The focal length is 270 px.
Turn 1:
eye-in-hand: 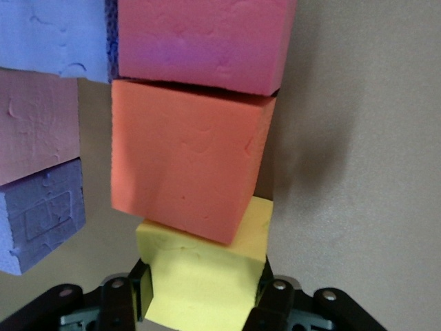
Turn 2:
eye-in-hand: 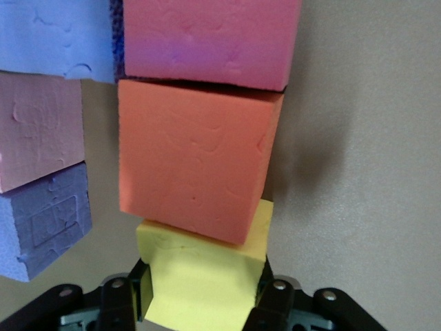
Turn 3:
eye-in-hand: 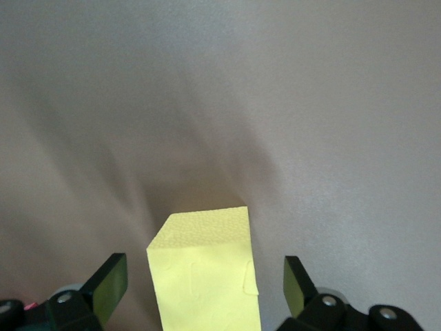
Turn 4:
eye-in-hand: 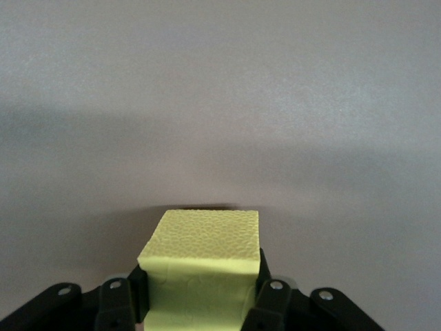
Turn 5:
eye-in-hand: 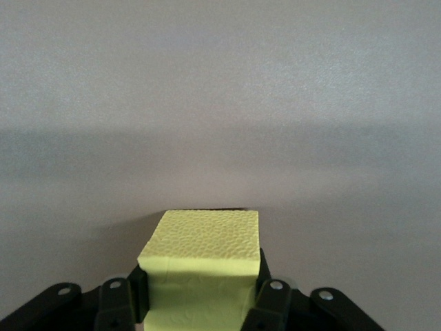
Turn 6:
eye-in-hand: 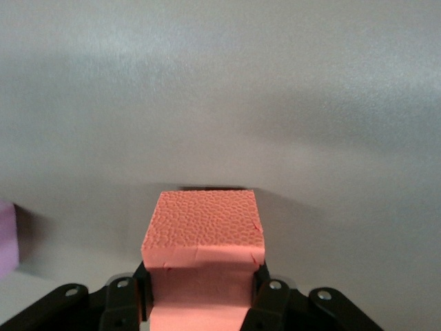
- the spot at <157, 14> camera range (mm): 158
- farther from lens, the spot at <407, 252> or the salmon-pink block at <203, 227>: spot at <407, 252>
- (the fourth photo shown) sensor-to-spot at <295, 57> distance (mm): 181
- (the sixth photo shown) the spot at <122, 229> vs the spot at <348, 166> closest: spot at <348, 166>
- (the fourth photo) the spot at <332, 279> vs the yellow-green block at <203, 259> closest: yellow-green block at <203, 259>
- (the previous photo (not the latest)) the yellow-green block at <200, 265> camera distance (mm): 120
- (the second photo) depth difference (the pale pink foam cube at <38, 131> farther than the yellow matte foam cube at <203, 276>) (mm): 25
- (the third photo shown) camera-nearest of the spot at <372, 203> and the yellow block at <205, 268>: yellow block at <205, 268>
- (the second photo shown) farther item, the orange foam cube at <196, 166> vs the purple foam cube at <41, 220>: purple foam cube
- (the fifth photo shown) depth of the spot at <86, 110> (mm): 162
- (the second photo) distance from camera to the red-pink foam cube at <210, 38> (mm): 89
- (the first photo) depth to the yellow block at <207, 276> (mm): 124
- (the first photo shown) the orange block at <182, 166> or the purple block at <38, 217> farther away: purple block
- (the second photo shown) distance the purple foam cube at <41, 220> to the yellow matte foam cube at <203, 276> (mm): 112
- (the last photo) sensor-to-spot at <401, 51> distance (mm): 149
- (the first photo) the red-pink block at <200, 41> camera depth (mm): 91
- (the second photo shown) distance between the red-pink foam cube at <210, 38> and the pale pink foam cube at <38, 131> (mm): 119
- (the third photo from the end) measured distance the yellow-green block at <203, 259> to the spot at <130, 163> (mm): 93
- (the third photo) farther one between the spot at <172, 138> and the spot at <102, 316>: spot at <172, 138>
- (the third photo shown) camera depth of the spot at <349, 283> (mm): 211
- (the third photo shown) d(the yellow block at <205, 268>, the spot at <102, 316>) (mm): 55
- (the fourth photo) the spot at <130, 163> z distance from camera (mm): 182
